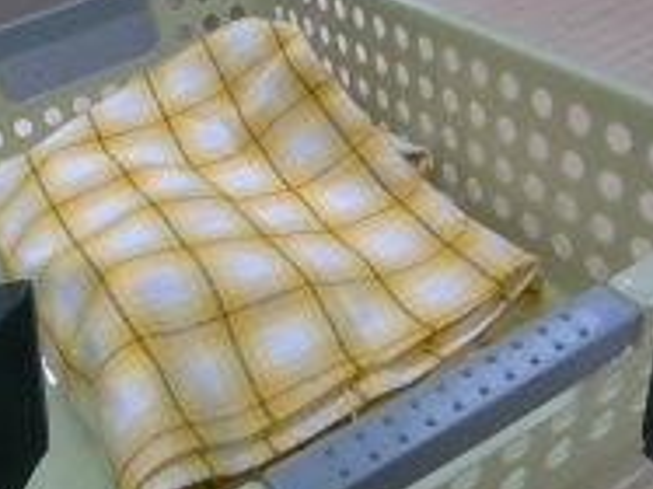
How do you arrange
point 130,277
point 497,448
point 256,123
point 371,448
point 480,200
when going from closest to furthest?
point 371,448, point 497,448, point 130,277, point 480,200, point 256,123

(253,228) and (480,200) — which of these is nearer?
(253,228)

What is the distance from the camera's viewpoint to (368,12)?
310 millimetres

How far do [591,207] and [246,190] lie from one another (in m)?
0.126

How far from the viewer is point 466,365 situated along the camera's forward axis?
0.463ft

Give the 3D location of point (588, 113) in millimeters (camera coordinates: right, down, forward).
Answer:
(77, -38, 227)

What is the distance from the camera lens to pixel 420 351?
0.789 feet

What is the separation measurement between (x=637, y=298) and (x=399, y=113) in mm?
179

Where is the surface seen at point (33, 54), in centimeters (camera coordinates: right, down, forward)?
(-15.4, -10.0, 39.1)

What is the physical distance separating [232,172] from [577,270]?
135 millimetres

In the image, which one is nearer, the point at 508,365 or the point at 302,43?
the point at 508,365

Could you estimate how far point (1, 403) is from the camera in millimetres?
83

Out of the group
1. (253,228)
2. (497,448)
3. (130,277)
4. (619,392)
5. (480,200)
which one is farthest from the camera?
(480,200)

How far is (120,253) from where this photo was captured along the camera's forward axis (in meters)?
0.236

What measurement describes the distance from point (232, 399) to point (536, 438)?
3.36 inches

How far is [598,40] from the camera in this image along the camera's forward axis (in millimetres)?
423

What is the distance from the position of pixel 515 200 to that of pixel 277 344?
0.101 m

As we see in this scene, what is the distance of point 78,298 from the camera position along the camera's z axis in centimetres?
23.4

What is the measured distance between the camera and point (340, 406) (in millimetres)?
223

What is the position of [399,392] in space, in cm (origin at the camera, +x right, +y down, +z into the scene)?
(2.3, 4.6, 23.7)

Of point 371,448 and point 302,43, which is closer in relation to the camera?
point 371,448

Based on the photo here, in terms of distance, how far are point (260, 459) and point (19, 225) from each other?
0.432 ft

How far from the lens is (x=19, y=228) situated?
0.897ft
